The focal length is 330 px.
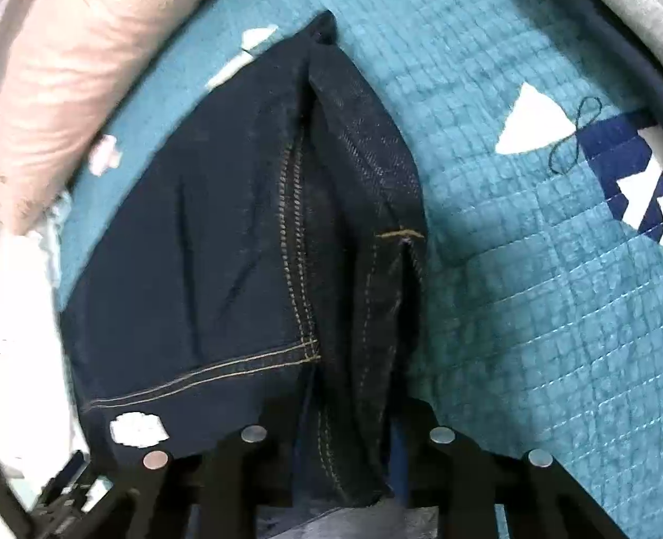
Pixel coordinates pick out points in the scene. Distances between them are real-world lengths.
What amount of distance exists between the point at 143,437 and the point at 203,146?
0.251 m

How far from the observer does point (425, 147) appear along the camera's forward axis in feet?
0.467

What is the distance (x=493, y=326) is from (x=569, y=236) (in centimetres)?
5.0

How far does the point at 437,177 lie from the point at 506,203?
0.034 metres

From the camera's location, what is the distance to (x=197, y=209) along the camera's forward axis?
0.200 m

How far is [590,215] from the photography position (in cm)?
10.2

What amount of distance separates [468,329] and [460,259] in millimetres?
29

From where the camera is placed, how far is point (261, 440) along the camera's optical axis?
0.233ft

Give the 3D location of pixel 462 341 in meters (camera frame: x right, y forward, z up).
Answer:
(0.055, 0.127, -0.030)

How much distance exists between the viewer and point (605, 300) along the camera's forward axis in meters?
0.096

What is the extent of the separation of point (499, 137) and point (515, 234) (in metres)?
0.045

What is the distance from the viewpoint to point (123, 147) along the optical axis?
13.28 inches

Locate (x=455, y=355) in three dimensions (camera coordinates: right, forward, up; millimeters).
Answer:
(52, 128, -36)

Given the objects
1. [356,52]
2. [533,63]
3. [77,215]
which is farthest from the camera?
[77,215]

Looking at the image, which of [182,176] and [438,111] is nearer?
[438,111]

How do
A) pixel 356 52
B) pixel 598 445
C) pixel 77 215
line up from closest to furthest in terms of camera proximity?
pixel 598 445
pixel 356 52
pixel 77 215

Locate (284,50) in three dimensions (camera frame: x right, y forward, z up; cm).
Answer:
(-2.9, 16.2, 13.1)

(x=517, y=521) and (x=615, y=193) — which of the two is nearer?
(x=517, y=521)

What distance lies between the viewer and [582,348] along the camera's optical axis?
0.100 m

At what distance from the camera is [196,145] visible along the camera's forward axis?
203mm

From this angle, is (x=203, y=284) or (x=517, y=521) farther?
(x=203, y=284)

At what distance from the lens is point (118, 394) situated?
256 millimetres

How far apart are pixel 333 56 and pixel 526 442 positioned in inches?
8.06
